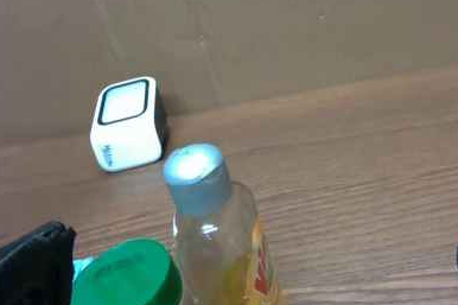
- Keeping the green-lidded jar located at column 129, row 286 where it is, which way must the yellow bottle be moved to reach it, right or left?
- Left.
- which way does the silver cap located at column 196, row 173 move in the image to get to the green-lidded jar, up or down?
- Down.
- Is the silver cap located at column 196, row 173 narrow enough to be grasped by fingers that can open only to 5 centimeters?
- Yes.
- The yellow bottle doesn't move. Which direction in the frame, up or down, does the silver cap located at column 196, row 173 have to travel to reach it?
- Down.
